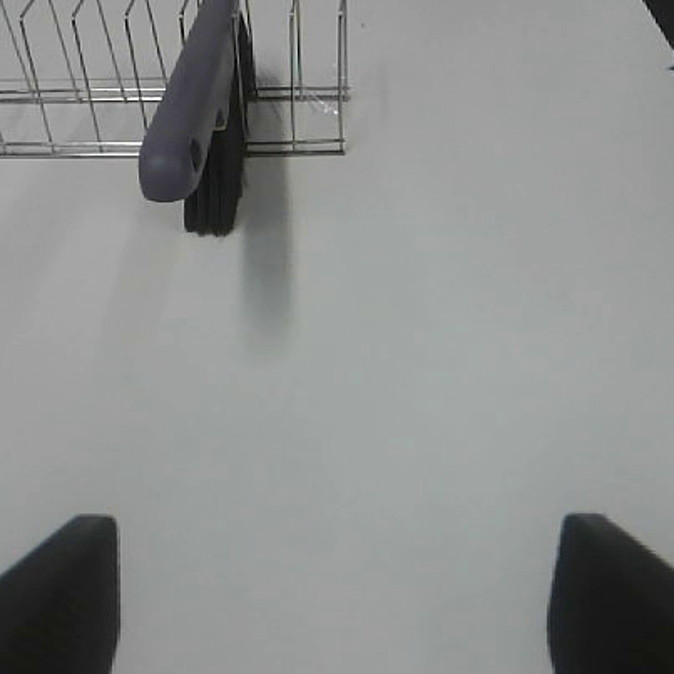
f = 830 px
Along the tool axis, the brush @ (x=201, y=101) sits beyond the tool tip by 36.9 cm.
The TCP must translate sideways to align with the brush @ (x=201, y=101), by 6.4 cm to the left.
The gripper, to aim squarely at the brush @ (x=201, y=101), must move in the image up.
